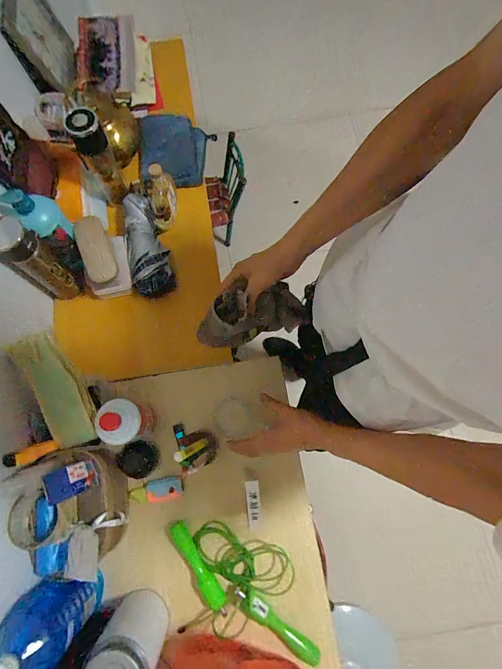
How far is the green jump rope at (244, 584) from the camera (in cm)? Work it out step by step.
Edges: (169, 524), (319, 663)
Actual size ≈ 38.2 cm
Size in pixels = √((319 - 169)² + (663 - 524)²) = 205 px
Focal length ≈ 320 px
Depth = focal length · actual size / size in pixels = 320 · 38.2 / 205 = 59.6 cm
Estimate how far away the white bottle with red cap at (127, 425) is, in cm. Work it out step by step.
Edges: (94, 422), (154, 422)
Actual size ≈ 11.6 cm
Size in pixels = 154 - 94 = 60 px
Depth = focal length · actual size / size in pixels = 320 · 11.6 / 60 = 61.9 cm
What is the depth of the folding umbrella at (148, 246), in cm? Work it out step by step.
Edges: (135, 192), (157, 298)
Actual size ≈ 25.0 cm
Size in pixels = √((157 - 135)² + (298 - 192)²) = 108 px
Depth = focal length · actual size / size in pixels = 320 · 25.0 / 108 = 74.1 cm
